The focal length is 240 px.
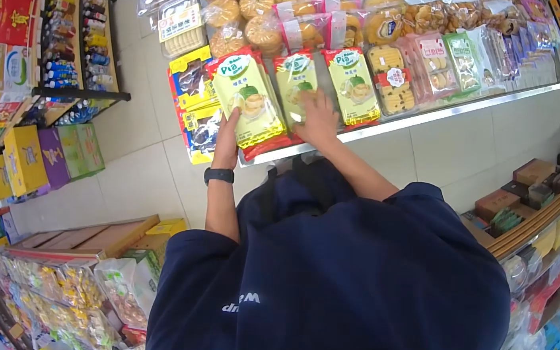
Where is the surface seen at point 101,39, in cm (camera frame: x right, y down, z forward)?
(-127.6, -94.8, 118.4)

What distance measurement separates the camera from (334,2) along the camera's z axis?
1.542ft

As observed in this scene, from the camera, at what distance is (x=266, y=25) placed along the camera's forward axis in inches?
19.34

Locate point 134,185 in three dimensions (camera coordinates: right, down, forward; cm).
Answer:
(-115.0, 9.9, 168.1)

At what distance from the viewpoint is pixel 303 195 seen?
1.534 ft

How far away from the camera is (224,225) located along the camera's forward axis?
18.26 inches

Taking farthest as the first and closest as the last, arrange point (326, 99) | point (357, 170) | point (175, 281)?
point (326, 99) → point (357, 170) → point (175, 281)

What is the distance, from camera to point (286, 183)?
1.717ft

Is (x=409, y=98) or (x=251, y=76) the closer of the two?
(x=251, y=76)

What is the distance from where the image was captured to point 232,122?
51.1 centimetres

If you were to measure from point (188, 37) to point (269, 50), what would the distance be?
0.862 ft

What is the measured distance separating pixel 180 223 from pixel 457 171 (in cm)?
220.2

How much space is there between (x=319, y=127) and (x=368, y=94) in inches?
7.78

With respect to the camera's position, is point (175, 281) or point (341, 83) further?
point (341, 83)

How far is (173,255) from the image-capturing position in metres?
0.39

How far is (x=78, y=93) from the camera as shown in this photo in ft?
3.31

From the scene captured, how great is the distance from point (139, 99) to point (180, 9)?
3.908 ft

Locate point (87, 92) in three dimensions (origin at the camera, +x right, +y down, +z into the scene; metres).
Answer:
(-1.192, -0.491, 1.096)

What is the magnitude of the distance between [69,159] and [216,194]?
154.3 centimetres

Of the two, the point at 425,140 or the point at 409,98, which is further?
the point at 425,140

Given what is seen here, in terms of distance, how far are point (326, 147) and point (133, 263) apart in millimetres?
1058

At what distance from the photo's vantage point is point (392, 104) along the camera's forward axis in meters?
0.59

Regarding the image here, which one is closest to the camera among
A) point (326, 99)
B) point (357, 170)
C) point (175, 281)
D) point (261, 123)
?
point (175, 281)
